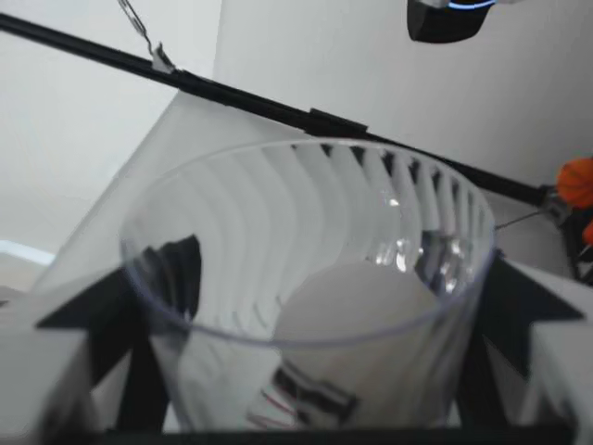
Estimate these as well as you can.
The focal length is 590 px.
[request] 200 centimeters: is pixel (188, 61) farther than that from the camera?
[reply] No.
[request] How far does the camera sit from pixel (522, 198)? Reply in plain English.
[reply] Estimated at 83.2 centimeters.
[request] Compute the depth of pixel (307, 78) in camera coordinates. Reply in plain English.
[reply] Pixel (307, 78) sits about 78.6 centimeters away.
[request] Work out how far pixel (197, 26) is from pixel (522, 198). Reply in plain English.
[reply] I get 50.1 centimeters.
[request] depth from camera for pixel (447, 125)
Reply in plain English.
[reply] Approximately 79.8 centimeters.
